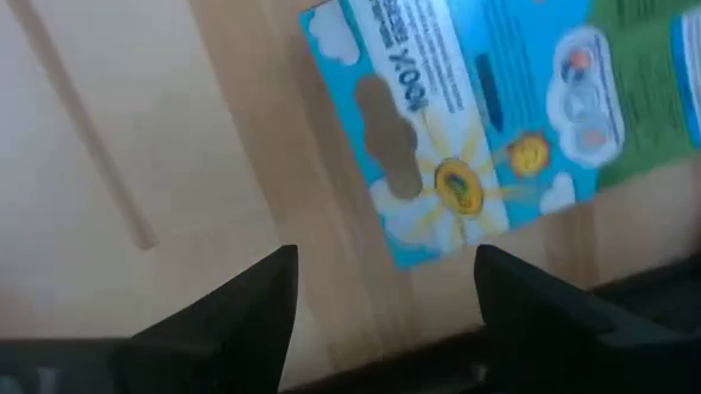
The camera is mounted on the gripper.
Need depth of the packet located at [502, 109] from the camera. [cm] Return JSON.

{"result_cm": 10.2}

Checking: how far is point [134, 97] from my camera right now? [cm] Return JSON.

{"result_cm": 12.3}

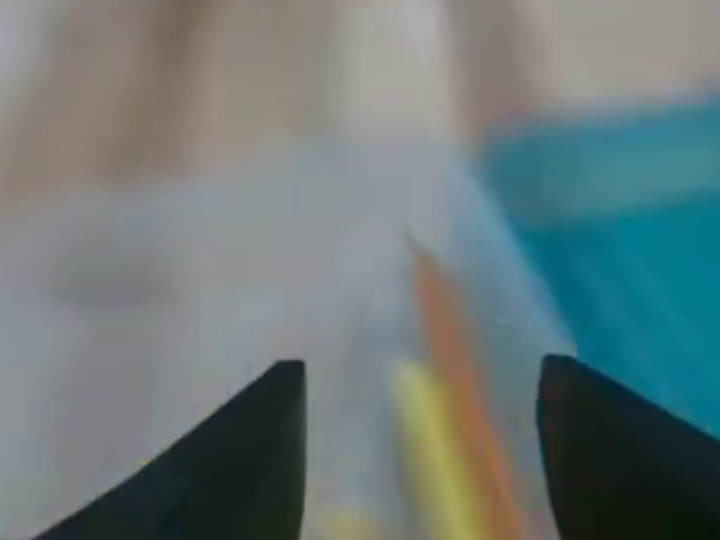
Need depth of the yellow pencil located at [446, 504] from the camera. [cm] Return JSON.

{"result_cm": 18.1}

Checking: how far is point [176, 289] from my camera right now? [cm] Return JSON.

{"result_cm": 23.7}

